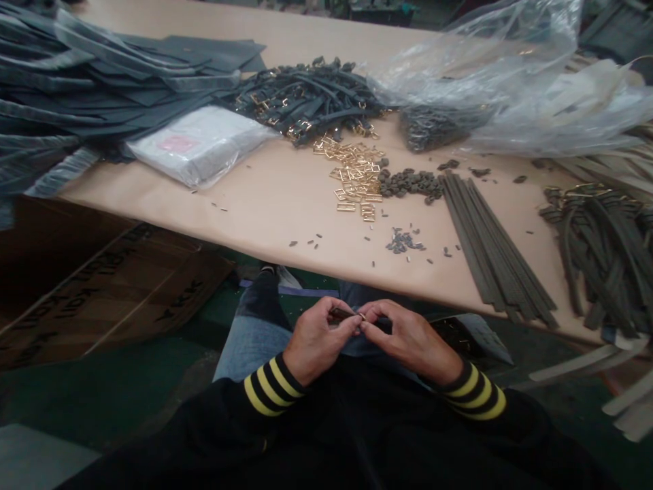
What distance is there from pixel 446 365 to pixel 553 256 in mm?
290

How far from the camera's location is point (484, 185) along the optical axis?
405 millimetres

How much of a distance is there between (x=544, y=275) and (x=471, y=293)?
4.63 inches

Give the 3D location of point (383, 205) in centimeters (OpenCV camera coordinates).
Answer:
(9.6, -8.7, 36.6)

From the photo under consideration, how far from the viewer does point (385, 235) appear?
33.4 cm

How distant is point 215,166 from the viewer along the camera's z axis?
1.237 ft

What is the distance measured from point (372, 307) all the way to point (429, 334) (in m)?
0.072

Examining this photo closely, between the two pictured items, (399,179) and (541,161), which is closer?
(399,179)

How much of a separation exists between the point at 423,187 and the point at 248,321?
52.5 cm

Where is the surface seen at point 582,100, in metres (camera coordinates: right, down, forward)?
(0.407, -0.304, 0.362)

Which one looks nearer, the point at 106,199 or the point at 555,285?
the point at 555,285

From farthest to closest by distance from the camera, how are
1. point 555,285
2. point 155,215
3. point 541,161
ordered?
point 541,161, point 155,215, point 555,285

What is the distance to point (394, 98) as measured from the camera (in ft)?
1.558

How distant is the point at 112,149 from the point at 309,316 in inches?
20.58

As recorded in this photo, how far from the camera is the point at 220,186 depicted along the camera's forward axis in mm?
375

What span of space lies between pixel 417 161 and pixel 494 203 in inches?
6.68

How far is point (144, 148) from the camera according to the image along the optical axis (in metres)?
0.361

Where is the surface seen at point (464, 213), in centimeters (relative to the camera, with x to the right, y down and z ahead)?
(22.4, -6.6, 35.8)

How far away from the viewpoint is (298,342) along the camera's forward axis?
21.4 centimetres

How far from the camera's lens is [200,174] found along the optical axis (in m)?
0.365

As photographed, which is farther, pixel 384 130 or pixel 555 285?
pixel 384 130

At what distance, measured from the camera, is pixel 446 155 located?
1.458 feet

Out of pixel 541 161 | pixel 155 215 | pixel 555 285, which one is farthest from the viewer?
pixel 541 161
